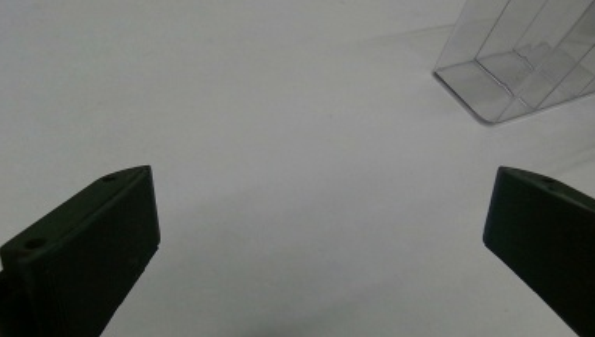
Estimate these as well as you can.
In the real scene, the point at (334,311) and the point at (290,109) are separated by 0.12 m, point to point.
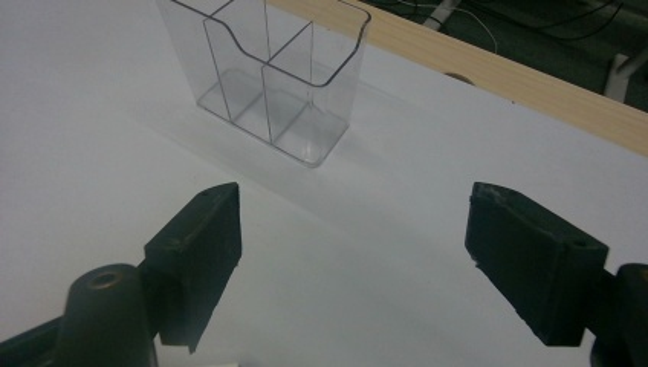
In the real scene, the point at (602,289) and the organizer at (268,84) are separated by 0.20 m, point to point.
